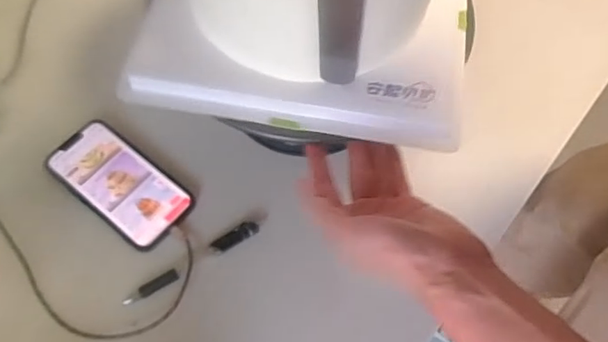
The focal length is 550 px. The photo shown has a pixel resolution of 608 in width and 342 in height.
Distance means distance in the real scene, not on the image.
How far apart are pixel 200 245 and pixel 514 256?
417mm

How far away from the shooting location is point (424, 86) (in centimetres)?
43.3

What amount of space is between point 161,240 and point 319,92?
0.703ft

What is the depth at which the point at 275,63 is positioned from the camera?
0.429 m

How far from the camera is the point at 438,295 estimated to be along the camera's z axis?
1.056 feet

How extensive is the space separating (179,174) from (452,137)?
27.1cm

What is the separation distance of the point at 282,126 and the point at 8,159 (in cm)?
30.7

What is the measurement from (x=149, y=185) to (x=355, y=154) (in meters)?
0.219

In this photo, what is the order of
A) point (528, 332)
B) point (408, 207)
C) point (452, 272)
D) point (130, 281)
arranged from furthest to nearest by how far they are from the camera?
1. point (130, 281)
2. point (408, 207)
3. point (452, 272)
4. point (528, 332)

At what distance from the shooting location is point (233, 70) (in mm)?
439

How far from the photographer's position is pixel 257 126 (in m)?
0.433

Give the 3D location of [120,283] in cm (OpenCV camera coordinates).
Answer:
(-16.6, 10.2, 49.5)

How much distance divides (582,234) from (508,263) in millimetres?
203

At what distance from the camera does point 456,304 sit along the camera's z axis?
31.5cm

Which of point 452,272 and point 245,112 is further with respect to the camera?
point 245,112

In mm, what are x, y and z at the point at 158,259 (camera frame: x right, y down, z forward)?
(-136, 83, 511)

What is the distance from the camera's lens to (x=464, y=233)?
36.3 cm

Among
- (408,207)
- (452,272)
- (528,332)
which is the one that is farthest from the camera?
(408,207)

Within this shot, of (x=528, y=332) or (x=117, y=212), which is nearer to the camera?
(x=528, y=332)

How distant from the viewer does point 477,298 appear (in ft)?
1.037

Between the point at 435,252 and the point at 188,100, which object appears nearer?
the point at 435,252

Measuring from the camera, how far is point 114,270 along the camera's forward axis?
499 mm

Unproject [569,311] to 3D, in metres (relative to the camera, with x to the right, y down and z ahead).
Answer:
(0.223, 0.118, 0.459)
